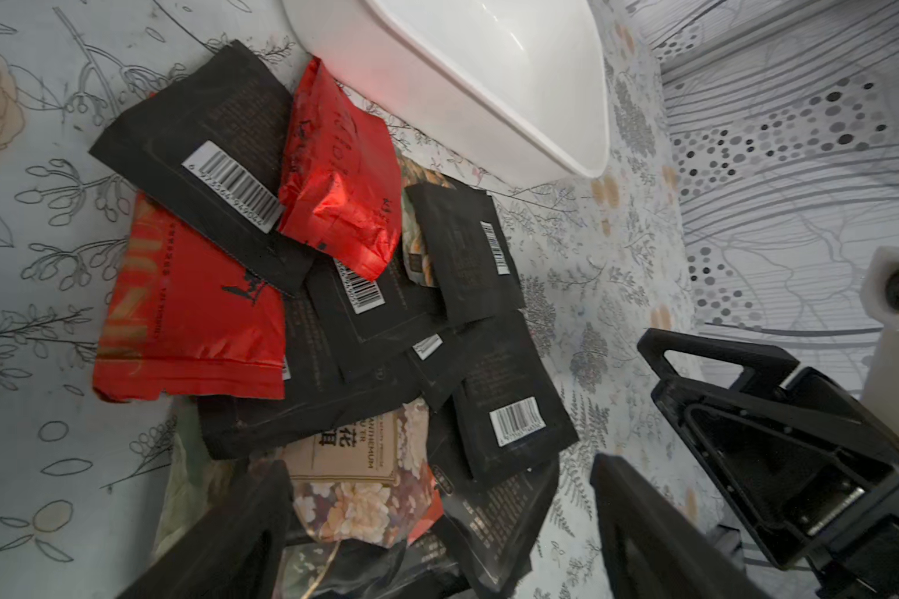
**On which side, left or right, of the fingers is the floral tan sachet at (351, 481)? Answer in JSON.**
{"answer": "left"}

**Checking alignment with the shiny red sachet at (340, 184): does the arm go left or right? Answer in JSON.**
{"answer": "left"}

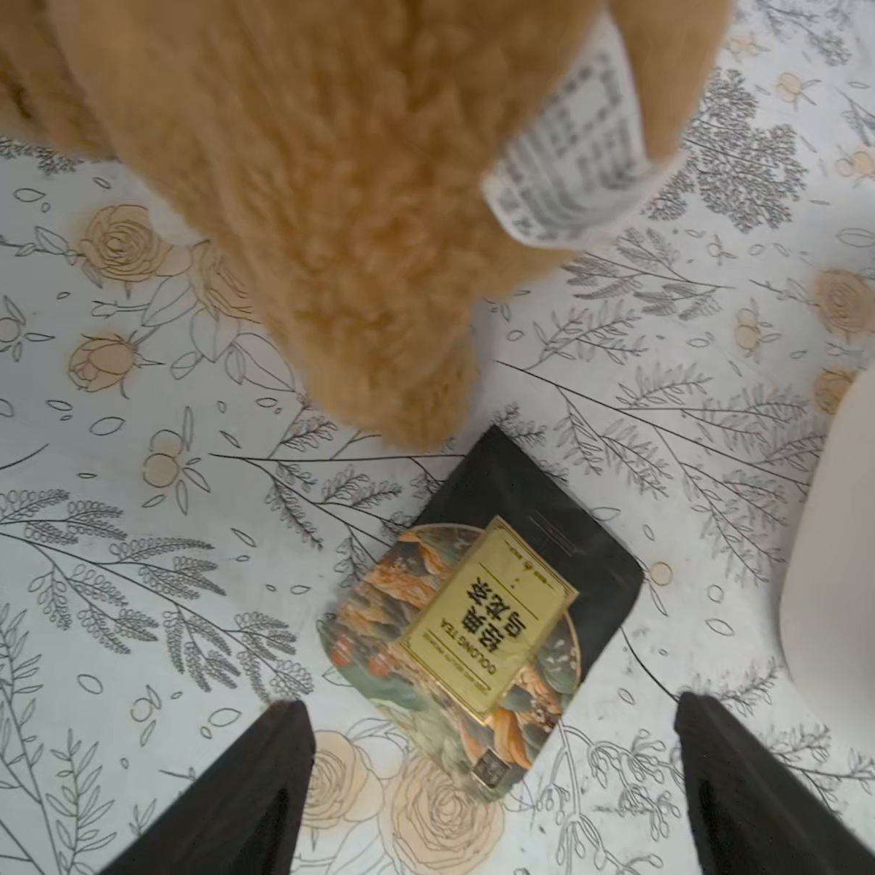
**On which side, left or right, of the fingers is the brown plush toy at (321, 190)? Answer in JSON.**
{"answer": "left"}

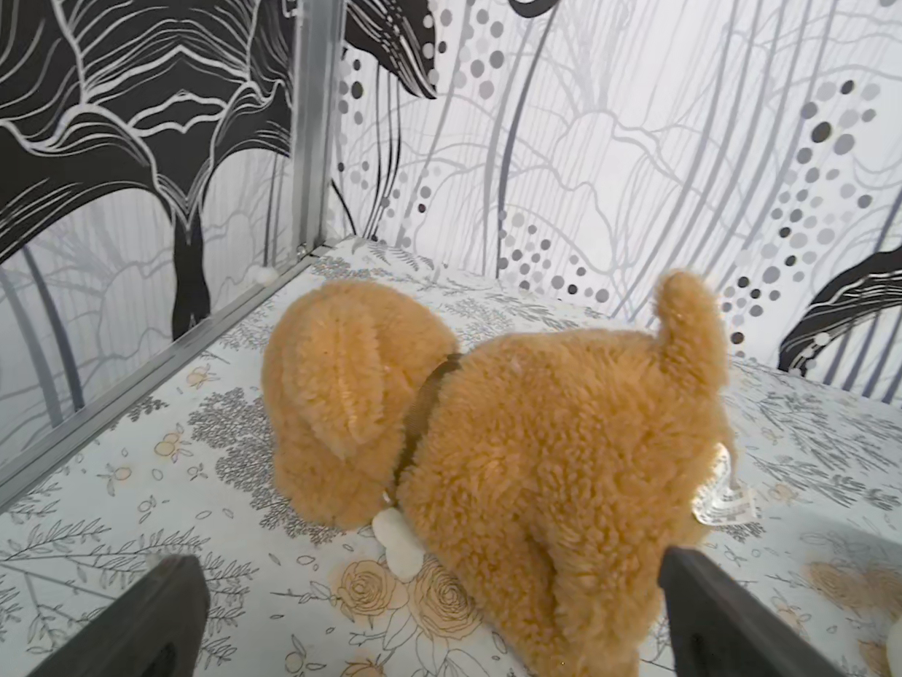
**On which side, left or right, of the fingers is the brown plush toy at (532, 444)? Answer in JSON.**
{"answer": "right"}

